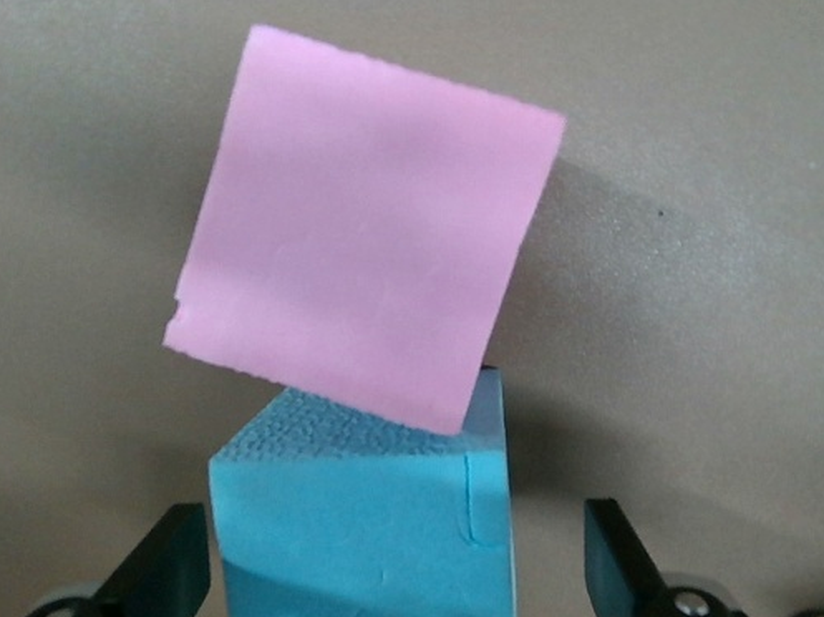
how far is the hand from the light blue block at the finger tips
A. 48 millimeters B. 87 millimeters
A
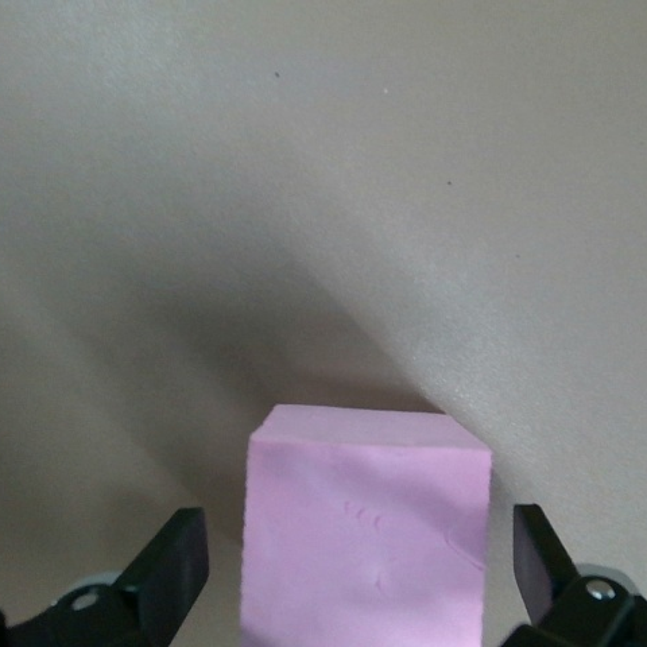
how far is the hand from the pink block at the finger tips
A. 39 millimeters B. 86 millimeters
A
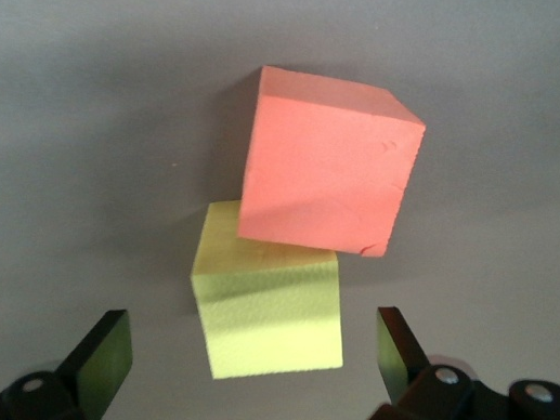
how far is the hand from the block located at 265,296 at the finger tips
Use millimetres.
10 millimeters
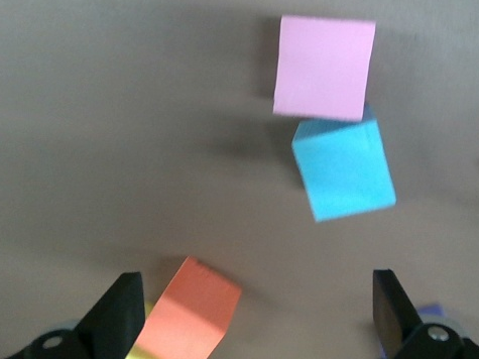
how far is the hand from the orange block located at 187,324 at the finger tips
A. 195 millimeters B. 139 millimeters C. 274 millimeters D. 386 millimeters
A
